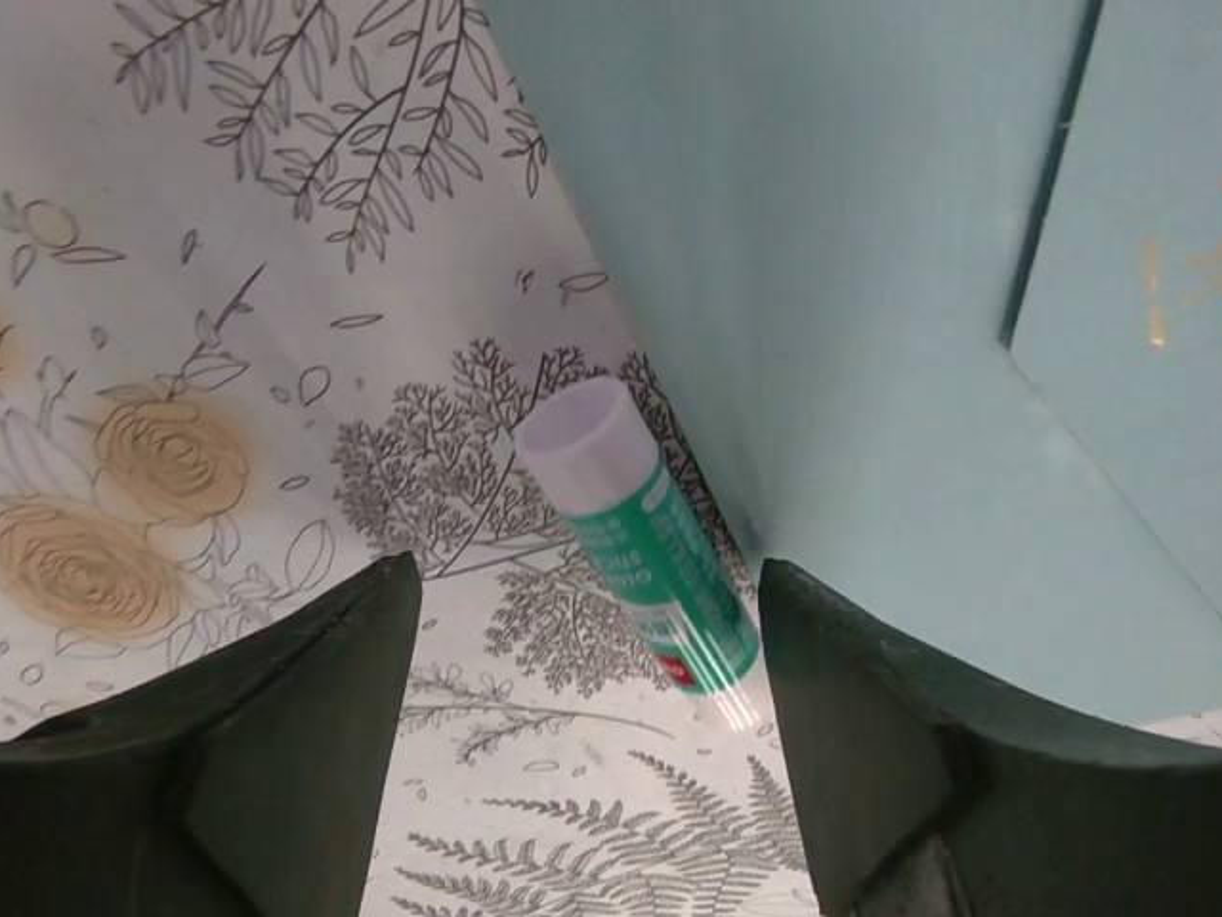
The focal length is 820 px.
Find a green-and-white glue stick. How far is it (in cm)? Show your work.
Position in the image: (644, 539)
Endpoints: (605, 584), (704, 529)
Span in pixels = sqrt((704 - 605)^2 + (584 - 529)^2) = 113 px
Actual span ≈ 1.9 cm
Distance from the camera = focal length * actual span / span in pixels = 820 * 1.9 / 113 = 13.8 cm
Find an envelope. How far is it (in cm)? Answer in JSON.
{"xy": [850, 268], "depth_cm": 12.0}
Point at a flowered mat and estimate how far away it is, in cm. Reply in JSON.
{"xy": [67, 230], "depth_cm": 12.2}
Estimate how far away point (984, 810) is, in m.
0.063
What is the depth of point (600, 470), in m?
0.124
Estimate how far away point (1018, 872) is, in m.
0.059
